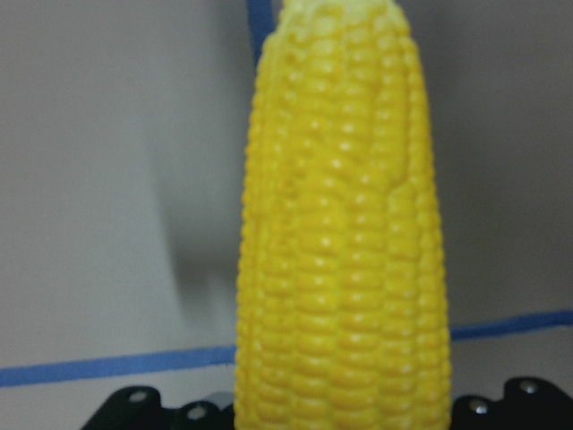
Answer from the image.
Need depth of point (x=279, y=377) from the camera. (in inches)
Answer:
Point (x=279, y=377) sits about 3.8 in away.
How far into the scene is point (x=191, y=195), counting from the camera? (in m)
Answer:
The camera is 0.176 m from point (x=191, y=195).
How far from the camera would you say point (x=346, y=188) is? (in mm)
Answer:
It's roughly 94 mm from the lens.
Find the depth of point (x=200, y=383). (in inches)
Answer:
It's 7.6 in away.
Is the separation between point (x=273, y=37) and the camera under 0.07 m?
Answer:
no
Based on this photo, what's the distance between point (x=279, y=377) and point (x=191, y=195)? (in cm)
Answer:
I'd say 10.0 cm.
